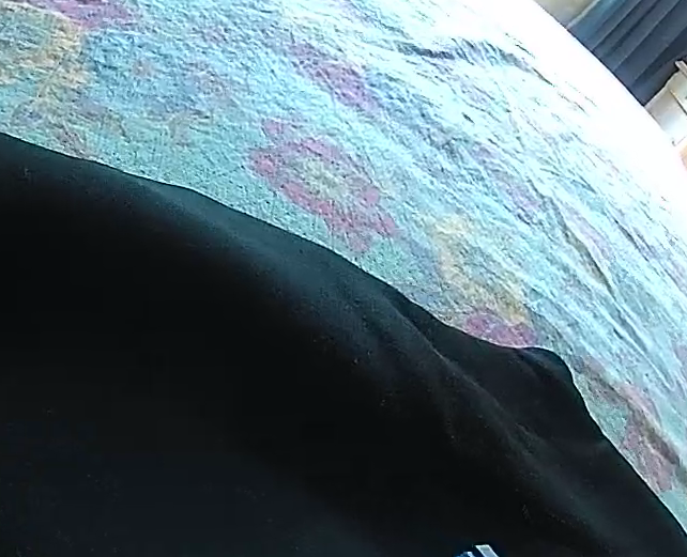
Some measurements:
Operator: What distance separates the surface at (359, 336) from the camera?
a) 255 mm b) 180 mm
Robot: b) 180 mm
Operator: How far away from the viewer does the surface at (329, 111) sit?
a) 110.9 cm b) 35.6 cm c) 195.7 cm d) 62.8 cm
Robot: b) 35.6 cm
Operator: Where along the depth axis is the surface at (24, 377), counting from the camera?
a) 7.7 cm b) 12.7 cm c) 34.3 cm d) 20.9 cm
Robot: b) 12.7 cm
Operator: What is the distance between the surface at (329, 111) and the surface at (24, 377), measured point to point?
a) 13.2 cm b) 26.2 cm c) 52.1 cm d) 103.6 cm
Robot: b) 26.2 cm
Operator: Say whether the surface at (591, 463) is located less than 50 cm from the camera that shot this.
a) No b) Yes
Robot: b) Yes
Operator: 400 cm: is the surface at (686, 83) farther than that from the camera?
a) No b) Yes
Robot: a) No
